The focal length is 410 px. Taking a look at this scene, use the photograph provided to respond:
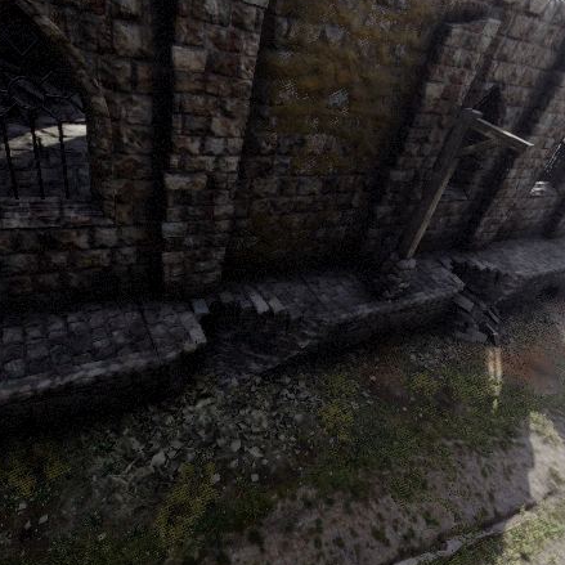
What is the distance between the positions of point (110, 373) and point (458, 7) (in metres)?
9.53

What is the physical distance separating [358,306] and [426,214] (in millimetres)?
2689

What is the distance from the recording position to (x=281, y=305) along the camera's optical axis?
942 centimetres

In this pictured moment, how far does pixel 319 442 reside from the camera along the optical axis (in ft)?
27.5

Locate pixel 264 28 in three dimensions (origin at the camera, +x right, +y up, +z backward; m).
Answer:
(-0.28, 4.09, -6.54)

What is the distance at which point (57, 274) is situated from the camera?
7672 millimetres

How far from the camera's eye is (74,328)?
7804 mm

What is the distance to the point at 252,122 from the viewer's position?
24.6 feet

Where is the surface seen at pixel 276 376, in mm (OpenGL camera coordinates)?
(-133, -2121, -9425)

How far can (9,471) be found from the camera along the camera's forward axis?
6607mm

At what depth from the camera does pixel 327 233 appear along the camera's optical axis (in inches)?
410

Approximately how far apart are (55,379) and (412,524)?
6.66 metres

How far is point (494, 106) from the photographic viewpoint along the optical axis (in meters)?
10.5

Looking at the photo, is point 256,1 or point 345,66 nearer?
point 256,1

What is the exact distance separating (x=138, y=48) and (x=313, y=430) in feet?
24.4

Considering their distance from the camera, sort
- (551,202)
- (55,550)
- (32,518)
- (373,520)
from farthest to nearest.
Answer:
(551,202) > (373,520) > (32,518) > (55,550)

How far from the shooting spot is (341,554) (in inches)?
269

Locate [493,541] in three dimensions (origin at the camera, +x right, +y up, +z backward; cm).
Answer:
(391, -478, -762)

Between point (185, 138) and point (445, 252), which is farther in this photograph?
point (445, 252)

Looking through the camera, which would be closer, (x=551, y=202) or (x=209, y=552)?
(x=209, y=552)

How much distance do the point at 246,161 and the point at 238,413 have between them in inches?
198

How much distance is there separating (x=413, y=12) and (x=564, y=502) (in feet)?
34.1

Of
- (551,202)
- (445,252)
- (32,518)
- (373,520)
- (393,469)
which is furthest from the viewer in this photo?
(551,202)
